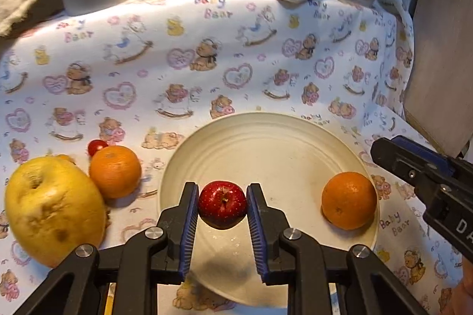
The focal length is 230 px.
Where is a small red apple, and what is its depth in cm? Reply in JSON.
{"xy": [221, 203], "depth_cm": 10.5}
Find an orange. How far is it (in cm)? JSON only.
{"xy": [349, 198], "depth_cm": 16.2}
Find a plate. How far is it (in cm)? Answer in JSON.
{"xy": [288, 154], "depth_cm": 23.3}
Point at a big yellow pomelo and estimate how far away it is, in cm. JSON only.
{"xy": [54, 205], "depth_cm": 11.6}
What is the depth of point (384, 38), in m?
0.282
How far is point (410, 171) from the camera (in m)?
0.101
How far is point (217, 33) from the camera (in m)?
0.214
